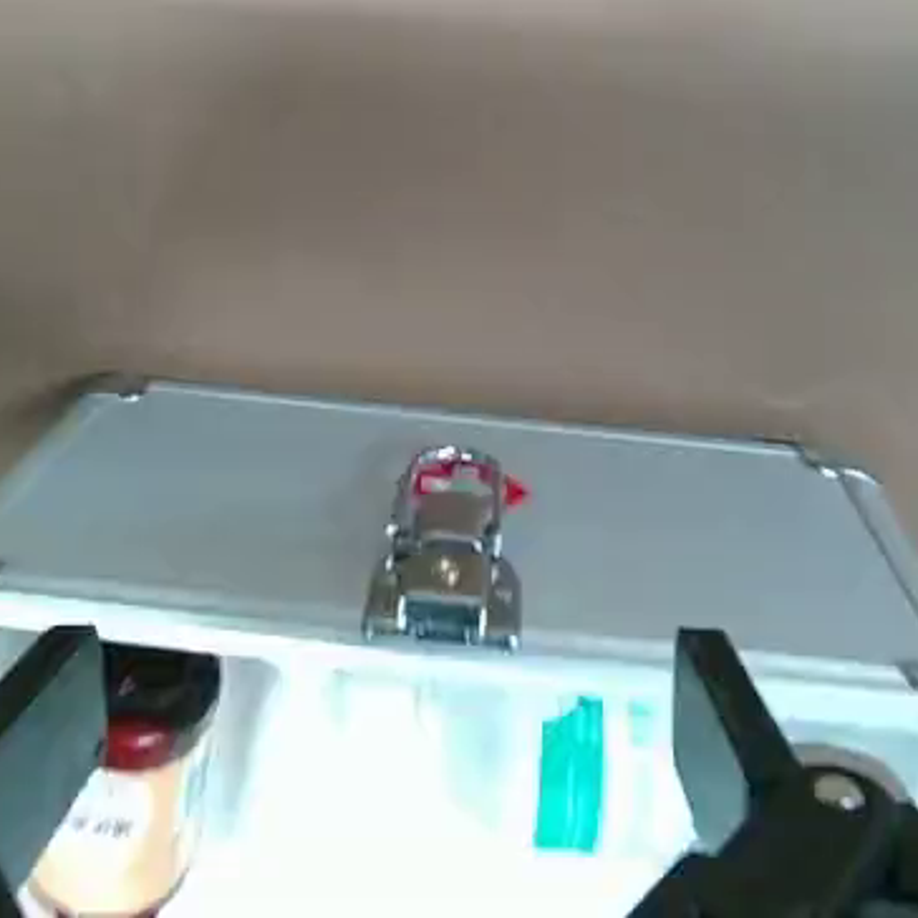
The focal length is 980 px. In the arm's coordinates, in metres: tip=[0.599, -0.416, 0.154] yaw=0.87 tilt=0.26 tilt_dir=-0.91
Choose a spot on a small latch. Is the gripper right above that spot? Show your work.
Small latch: pixel (445, 583)
Going straight down, the gripper lands at: (454, 300)
Error right in the picture ≈ 0.004 m
Error up in the picture ≈ -0.025 m
Picture right, in the arm's axes = (cos(yaw), sin(yaw)) = (cos(0.87), sin(0.87)) = (0.645, 0.764)
Picture up, in the arm's axes = (-sin(yaw), cos(yaw)) = (-0.764, 0.645)
Move = error right × picture right + error up × picture up = 0.004 × (0.645, 0.764) + (-0.025) × (-0.764, 0.645) = (0.022, -0.013) m
Goal = tip + move = (0.599, -0.416) + (0.022, -0.013) = (0.621, -0.429) m
Distance to move = √(0.022² + (-0.013)²) = 0.026 m
Lined up (within 0.02 m)? 0.026 ≥ 0.02, so no
